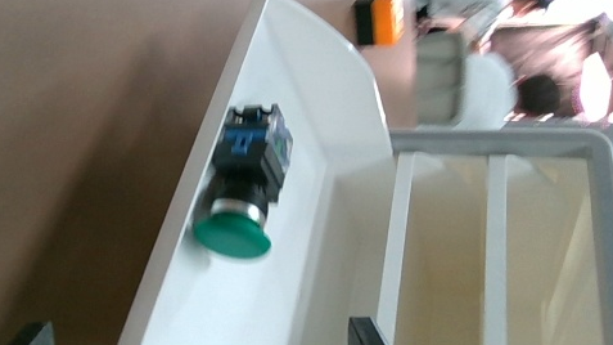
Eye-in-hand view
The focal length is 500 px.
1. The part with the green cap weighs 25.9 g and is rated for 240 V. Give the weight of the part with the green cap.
25.9 g
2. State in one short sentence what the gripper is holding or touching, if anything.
The gripper does not appear to be holding or touching anything.
3. Please state the horizontal and vertical adjustment that aligns the gripper's axis with the button located at (243, 187). [inches]
Right 0.6 inches; up 1.3 inches.
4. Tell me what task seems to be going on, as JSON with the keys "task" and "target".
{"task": "picking a part out of a bin or placing it there", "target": "push button switch with a green cap"}
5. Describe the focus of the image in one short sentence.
The image is somewhat soft, and the background at the upper right is strongly blurred.
6. In 3D, how far are the fingertips from the tray located at (206, 344) (inches)?
4.7 inches.
